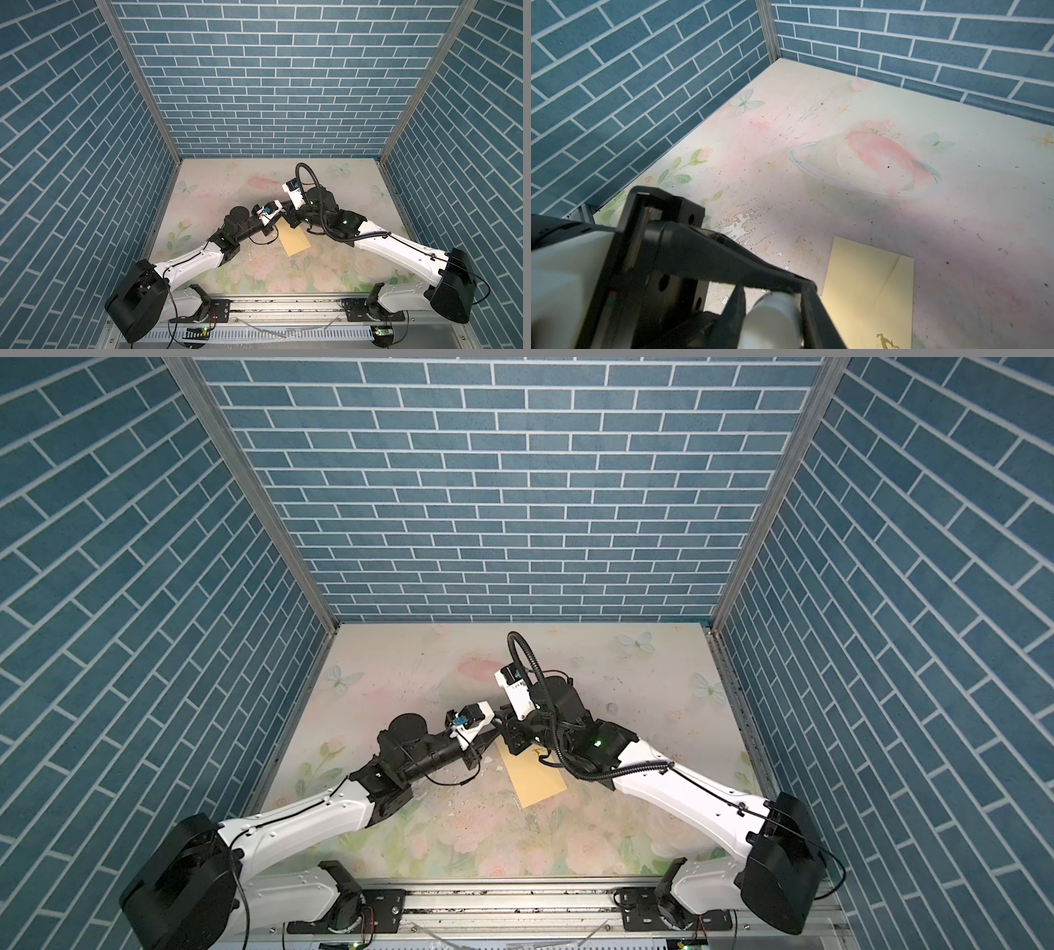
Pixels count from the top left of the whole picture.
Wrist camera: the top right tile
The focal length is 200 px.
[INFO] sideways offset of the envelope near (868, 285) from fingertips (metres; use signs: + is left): -0.140
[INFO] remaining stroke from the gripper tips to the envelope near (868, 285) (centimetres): 13.0
